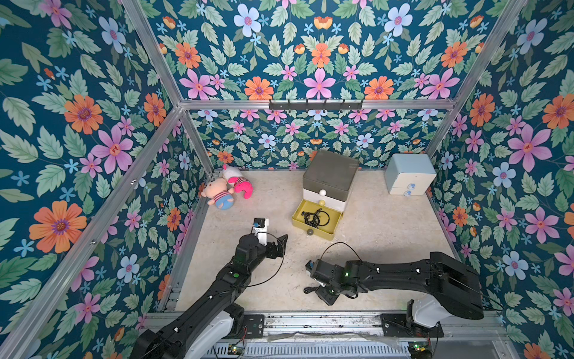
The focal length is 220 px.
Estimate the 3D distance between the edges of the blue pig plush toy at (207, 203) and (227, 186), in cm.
12.5
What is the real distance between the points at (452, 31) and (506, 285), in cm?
89.1
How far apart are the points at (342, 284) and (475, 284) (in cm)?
29.8
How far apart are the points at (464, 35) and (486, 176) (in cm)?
50.7
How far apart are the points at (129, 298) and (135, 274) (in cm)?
7.2
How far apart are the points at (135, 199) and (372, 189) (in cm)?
102.0
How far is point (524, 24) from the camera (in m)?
0.680
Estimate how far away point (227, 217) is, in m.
1.040
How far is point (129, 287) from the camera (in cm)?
71.4
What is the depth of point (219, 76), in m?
0.870
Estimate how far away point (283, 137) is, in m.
1.109
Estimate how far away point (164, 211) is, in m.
0.894
